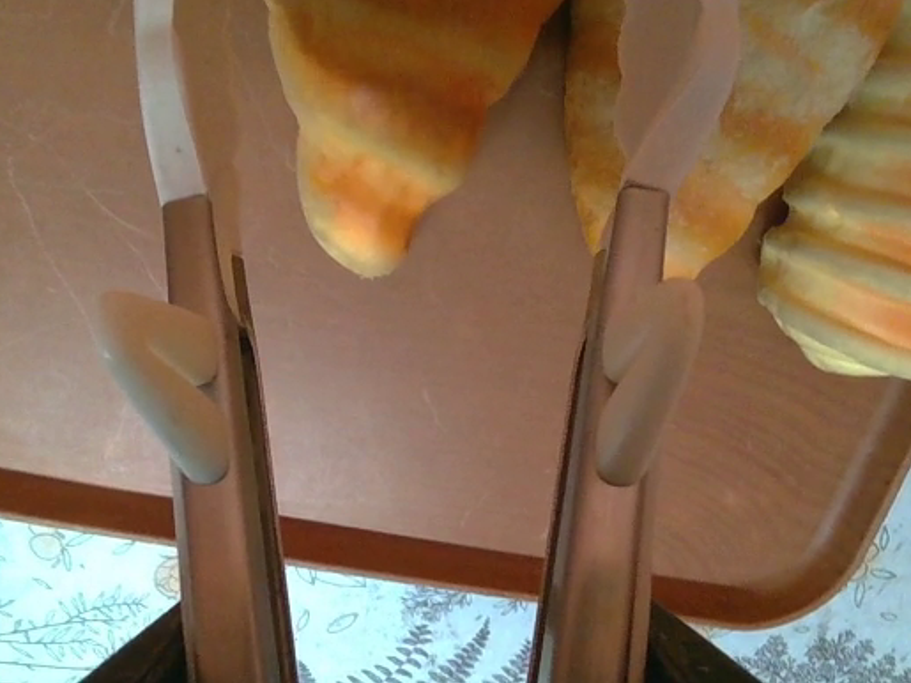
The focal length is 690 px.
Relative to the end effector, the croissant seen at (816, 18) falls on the right.
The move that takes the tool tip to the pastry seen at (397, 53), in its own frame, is 0.2 cm left, 7.0 cm up and 8.6 cm forward.
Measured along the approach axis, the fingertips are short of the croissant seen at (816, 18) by 8.4 cm.
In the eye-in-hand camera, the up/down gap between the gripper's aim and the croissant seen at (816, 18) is 7.7 cm up.
